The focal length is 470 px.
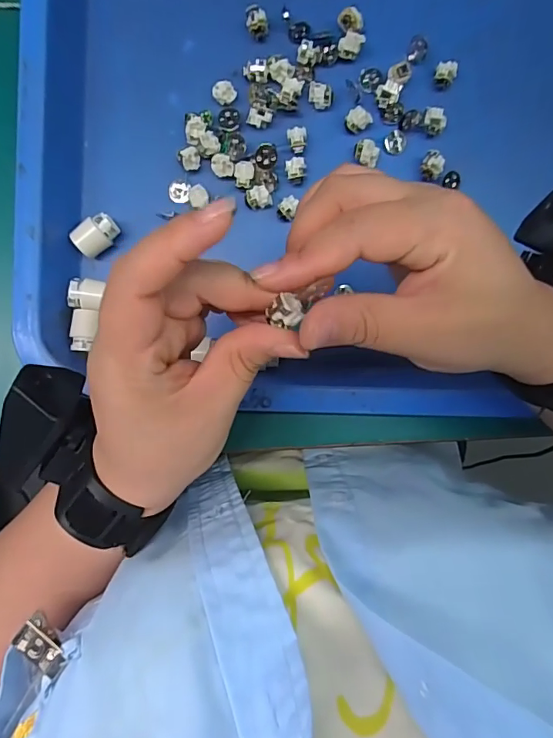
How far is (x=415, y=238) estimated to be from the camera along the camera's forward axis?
0.17 m

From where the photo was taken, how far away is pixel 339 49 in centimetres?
31.0

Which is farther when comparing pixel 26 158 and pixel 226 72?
pixel 226 72

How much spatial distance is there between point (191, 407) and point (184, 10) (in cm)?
29.8

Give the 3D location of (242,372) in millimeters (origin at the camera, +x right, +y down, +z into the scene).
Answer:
(-14, 1, 189)

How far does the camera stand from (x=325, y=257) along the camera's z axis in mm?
174

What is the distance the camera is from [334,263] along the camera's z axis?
0.17 m

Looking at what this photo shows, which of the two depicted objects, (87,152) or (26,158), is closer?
(26,158)

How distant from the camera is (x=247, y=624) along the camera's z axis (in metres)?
0.18

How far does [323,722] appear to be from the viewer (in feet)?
0.56

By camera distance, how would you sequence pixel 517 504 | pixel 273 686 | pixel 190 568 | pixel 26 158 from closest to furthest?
pixel 273 686 → pixel 190 568 → pixel 517 504 → pixel 26 158

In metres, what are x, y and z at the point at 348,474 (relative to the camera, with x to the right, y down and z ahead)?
(0.044, 0.064, 0.282)

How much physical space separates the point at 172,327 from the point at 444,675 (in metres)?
0.15

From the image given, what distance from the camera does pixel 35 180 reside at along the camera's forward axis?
0.919 feet

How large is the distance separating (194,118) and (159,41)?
0.07 meters

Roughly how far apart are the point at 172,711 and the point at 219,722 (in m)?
0.02

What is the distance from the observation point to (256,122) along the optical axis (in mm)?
307

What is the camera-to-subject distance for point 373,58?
317mm

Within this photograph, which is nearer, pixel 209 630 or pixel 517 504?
pixel 209 630

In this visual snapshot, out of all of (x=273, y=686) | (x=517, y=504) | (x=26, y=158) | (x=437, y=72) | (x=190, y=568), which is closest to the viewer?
(x=273, y=686)

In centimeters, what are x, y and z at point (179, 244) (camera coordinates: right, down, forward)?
(-3.1, -3.9, 14.8)

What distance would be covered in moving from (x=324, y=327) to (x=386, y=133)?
206mm

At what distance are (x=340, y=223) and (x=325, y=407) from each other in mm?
144
